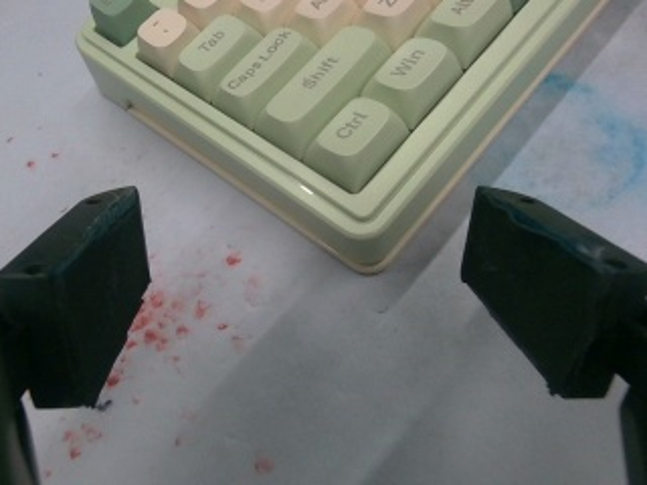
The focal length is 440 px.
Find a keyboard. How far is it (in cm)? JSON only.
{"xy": [338, 102], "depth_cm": 11.7}
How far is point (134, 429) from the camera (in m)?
0.12
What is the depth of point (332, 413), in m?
0.11
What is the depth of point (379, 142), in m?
0.11
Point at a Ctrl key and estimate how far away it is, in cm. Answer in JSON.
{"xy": [364, 134], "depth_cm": 10.7}
